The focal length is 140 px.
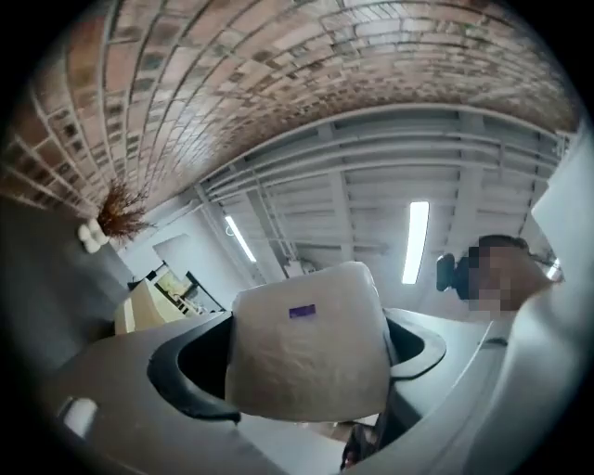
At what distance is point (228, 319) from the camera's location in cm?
8.4

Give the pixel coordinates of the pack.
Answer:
(311, 345)

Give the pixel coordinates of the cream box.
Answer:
[147, 305]
